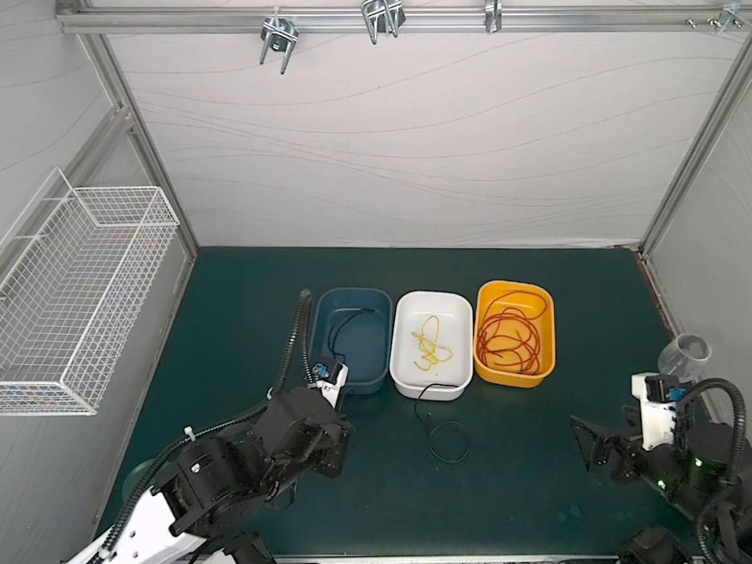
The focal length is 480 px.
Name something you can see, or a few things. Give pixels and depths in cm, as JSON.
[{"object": "black cable", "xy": [364, 308], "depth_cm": 110.0}, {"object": "yellow cable", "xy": [428, 338], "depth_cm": 101.9}, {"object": "red cable", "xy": [508, 334], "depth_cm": 106.8}, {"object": "yellow plastic bin", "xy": [515, 321], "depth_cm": 109.8}]
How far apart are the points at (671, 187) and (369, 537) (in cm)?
100.7
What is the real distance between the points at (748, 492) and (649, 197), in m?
0.854
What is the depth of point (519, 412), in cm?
96.0
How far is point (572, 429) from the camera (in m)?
0.671
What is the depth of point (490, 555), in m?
0.787
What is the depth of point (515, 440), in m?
0.909
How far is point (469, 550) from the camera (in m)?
0.791
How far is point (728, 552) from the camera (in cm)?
48.7
